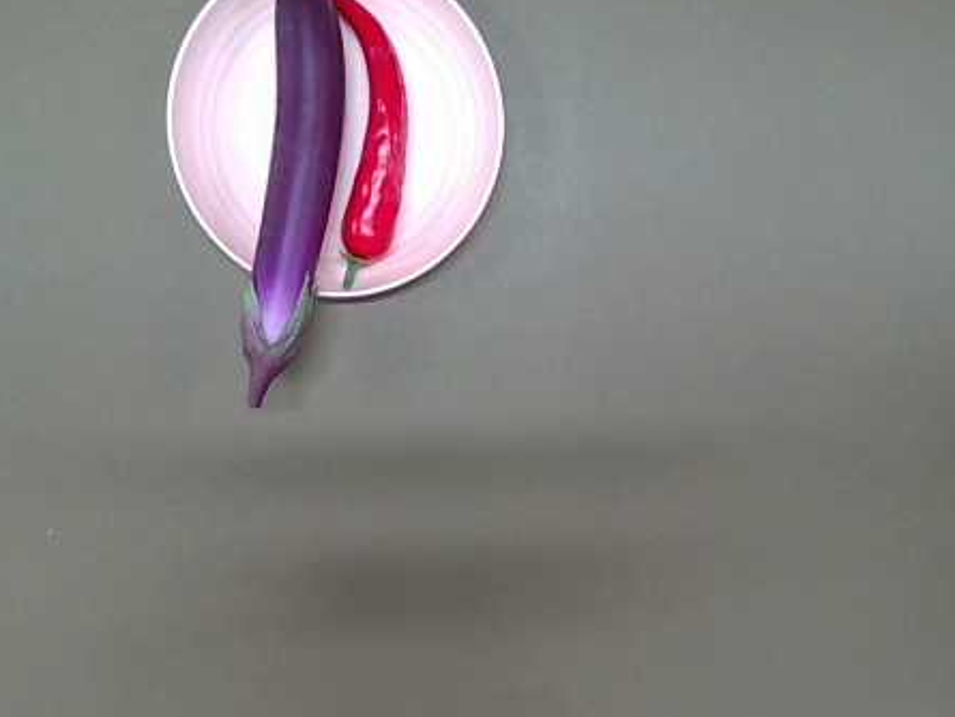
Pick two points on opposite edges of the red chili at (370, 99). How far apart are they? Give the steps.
True size ≈ 14.2 cm
Edge pixels: (366, 10), (378, 256)
Size in pixels = √((378 − 366)² + (256 − 10)²) = 246 px
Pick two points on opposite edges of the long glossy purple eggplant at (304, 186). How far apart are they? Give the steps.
True size ≈ 3.6 cm
Edge pixels: (269, 183), (333, 190)
Size in pixels = √((333 − 269)² + (190 − 183)²) = 64 px
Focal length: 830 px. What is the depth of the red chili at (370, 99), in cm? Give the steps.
Distance from the camera = focal length × true size ÷ size in pixels = 830 × 14.2 ÷ 246 = 47.9 cm
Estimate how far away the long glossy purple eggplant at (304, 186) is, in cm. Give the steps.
Distance from the camera = focal length × true size ÷ size in pixels = 830 × 3.6 ÷ 64 = 46.7 cm
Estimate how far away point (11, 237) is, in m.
0.52
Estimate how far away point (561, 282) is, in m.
0.53
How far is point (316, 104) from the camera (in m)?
0.46
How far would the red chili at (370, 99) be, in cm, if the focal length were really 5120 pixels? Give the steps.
Distance from the camera = focal length × true size ÷ size in pixels = 5120 × 14.2 ÷ 246 = 295.5 cm
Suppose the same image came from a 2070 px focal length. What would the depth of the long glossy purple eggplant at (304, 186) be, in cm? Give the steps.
Distance from the camera = focal length × true size ÷ size in pixels = 2070 × 3.6 ÷ 64 = 116.4 cm
